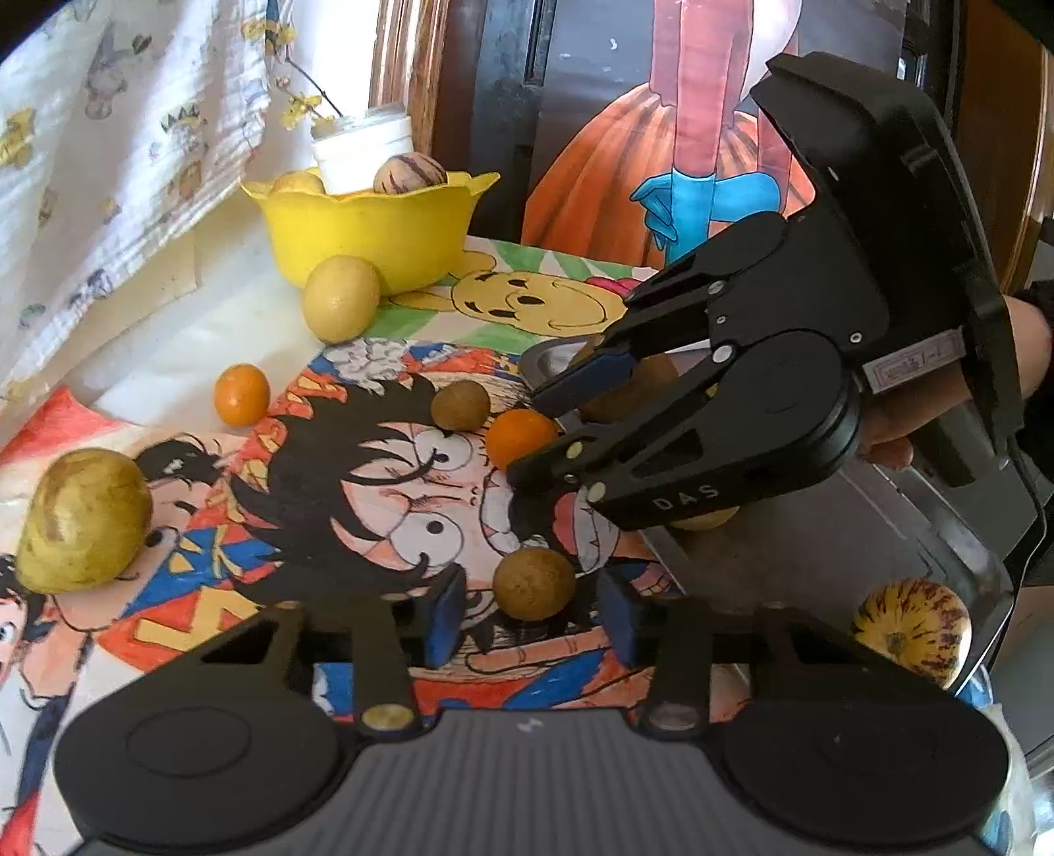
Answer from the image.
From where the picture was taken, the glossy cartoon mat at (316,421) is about 0.24 m away.
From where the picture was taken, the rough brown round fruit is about 0.16 m away.
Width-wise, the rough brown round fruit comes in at 0.03 m.
